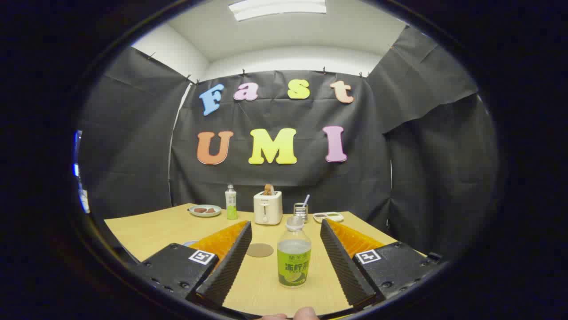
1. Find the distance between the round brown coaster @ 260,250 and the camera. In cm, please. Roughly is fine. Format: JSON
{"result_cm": 36}
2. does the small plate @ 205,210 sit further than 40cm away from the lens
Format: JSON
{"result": true}
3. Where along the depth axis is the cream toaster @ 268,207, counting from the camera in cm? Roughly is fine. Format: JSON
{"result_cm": 63}
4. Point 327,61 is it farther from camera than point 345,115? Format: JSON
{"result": true}
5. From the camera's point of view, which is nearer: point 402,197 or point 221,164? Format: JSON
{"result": "point 402,197"}
